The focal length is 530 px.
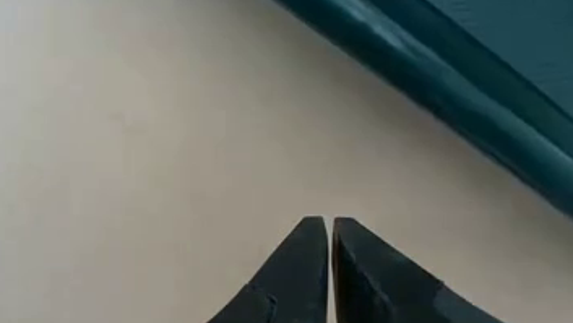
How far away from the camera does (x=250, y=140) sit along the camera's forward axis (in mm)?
127

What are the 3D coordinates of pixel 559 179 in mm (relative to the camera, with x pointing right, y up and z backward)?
(68, -4, -131)

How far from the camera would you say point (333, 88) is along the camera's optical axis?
0.417 feet

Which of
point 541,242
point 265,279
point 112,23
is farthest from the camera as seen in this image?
point 541,242

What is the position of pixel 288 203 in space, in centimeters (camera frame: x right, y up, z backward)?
(0.0, -1.0, -13.2)

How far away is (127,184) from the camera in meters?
0.124

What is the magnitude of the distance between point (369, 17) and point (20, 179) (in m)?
0.088

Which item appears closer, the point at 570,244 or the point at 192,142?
the point at 192,142

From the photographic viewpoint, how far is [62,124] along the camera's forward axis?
11.9 cm

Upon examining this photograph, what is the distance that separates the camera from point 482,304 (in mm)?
147

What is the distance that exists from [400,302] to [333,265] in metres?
0.026

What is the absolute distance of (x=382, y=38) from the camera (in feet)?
0.379

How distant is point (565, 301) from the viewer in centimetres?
15.1

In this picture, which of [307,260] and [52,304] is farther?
[52,304]

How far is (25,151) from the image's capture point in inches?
4.71

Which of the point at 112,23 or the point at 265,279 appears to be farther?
the point at 112,23

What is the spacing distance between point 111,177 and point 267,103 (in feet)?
0.134

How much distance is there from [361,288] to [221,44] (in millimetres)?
67

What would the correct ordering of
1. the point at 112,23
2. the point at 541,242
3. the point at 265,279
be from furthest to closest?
the point at 541,242 → the point at 112,23 → the point at 265,279

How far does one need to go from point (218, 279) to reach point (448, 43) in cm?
8.1

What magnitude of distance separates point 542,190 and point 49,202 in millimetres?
121

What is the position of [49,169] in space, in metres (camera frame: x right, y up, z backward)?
(-0.055, -0.002, -0.121)

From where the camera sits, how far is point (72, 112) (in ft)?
0.391
